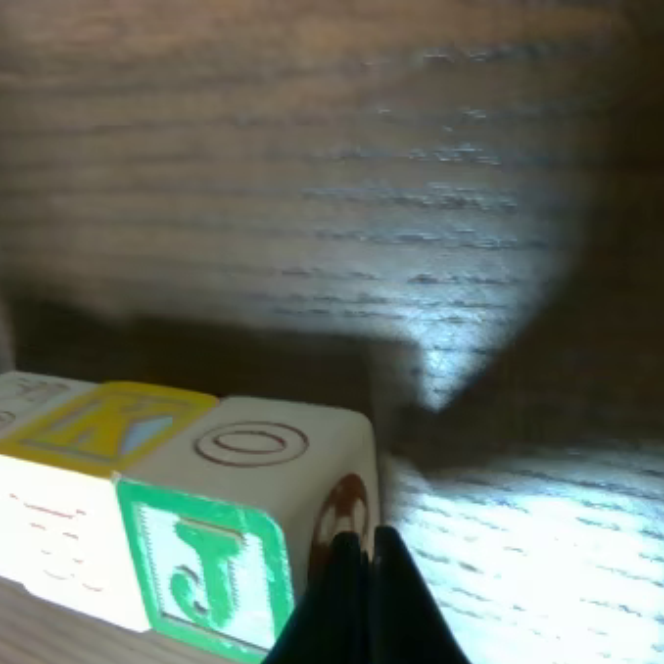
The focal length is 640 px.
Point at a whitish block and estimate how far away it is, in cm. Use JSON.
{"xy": [239, 498], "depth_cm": 8.4}
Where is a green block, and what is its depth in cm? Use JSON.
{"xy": [206, 541], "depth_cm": 8.7}
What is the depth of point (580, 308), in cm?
8.5
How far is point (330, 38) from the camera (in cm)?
8.6
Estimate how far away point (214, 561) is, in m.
0.088
